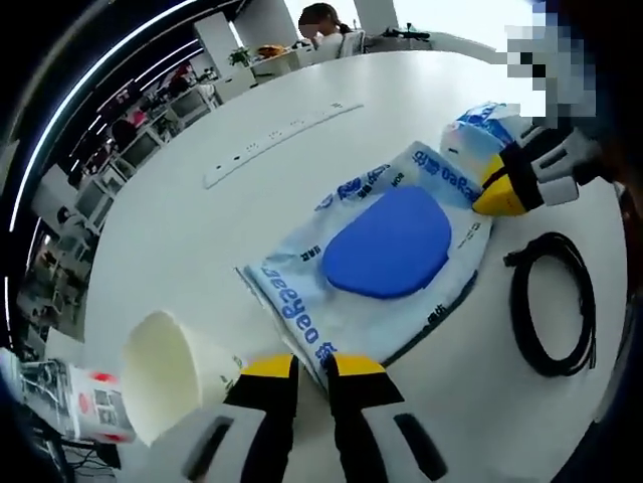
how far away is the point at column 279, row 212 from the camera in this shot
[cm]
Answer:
Somewhere near 20.6 centimetres.
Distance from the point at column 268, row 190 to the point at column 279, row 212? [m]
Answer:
Roughly 0.042 metres.
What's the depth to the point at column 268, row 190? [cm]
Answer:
Looks like 22.9 centimetres.
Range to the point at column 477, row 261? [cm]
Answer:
Maybe 12.7 centimetres.
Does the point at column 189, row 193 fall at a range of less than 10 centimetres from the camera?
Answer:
No
